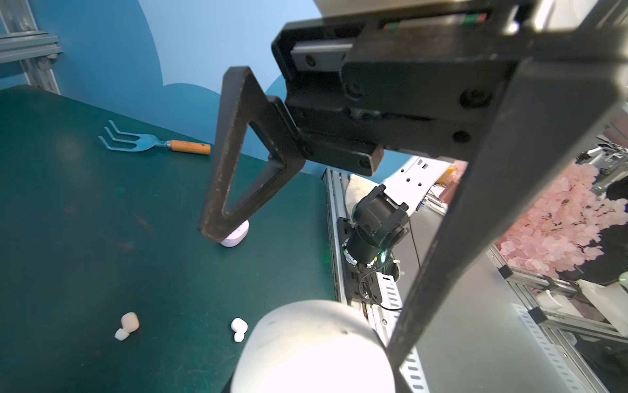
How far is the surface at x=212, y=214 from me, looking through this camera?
9.8cm
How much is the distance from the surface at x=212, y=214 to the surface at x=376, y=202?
30.5cm
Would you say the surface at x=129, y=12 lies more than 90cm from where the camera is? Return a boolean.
false
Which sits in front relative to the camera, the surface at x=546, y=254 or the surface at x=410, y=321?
the surface at x=410, y=321
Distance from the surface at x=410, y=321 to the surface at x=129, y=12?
69.1cm
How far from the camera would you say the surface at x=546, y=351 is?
47.6cm
